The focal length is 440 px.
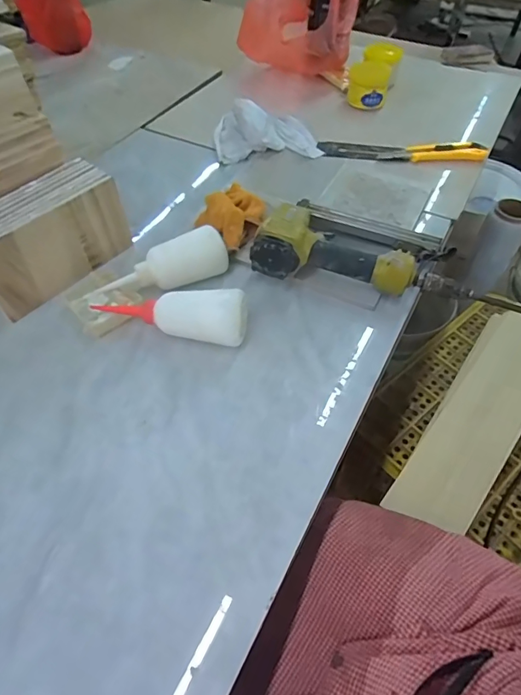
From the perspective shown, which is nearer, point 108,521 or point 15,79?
point 108,521

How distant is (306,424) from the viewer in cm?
45.5

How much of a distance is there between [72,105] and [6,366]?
67.4 cm

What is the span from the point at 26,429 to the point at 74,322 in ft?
0.475

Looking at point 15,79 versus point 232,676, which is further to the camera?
point 15,79

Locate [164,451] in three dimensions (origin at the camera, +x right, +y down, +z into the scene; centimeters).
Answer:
(-9.4, 10.2, 43.2)

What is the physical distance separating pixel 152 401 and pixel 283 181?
44.0cm

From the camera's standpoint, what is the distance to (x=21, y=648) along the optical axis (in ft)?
1.103

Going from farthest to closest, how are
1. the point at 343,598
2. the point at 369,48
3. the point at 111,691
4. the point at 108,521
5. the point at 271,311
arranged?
the point at 369,48 > the point at 271,311 > the point at 343,598 > the point at 108,521 > the point at 111,691

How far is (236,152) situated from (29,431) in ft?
1.885

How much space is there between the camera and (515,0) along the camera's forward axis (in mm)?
1415

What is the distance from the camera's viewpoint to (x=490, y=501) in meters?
0.793

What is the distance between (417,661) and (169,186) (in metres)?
0.697

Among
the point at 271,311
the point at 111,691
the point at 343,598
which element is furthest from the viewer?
the point at 271,311

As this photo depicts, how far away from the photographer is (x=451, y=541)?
47.5cm

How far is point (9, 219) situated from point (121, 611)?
1.371 ft

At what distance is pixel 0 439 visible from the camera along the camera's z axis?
17.44 inches

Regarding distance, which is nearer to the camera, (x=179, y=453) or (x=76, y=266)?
(x=179, y=453)

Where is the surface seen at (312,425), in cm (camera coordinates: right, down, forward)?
(5.3, 8.1, 45.4)

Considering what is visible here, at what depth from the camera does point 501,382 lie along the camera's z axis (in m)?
0.941

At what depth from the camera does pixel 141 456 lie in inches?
16.89

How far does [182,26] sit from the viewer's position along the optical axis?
1509mm

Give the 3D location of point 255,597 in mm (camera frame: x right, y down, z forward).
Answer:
(-4, 204, 358)
